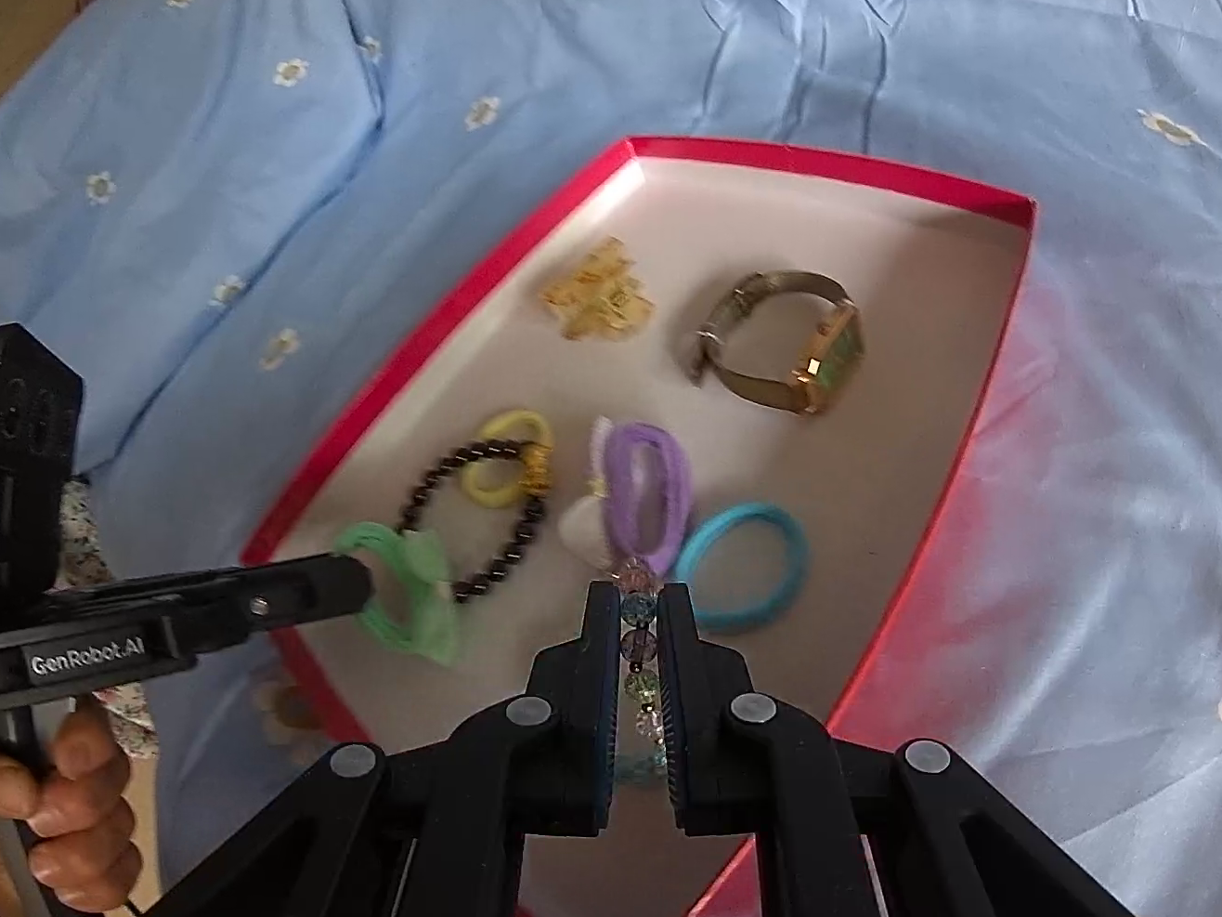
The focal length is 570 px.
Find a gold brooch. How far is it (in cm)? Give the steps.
Location: (599, 290)
Edges: (573, 262), (625, 338)
Size in pixels = √((625 − 573)² + (338 − 262)²) = 92 px
True size ≈ 3.8 cm
Distance = focal length × true size ÷ size in pixels = 570 × 3.8 ÷ 92 = 23.5 cm
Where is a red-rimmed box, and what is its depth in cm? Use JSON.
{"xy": [834, 163], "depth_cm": 21.6}
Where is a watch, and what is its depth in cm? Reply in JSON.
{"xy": [783, 344], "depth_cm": 19.7}
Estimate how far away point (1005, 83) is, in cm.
24.1
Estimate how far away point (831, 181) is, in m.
0.223
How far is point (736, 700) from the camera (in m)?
0.079
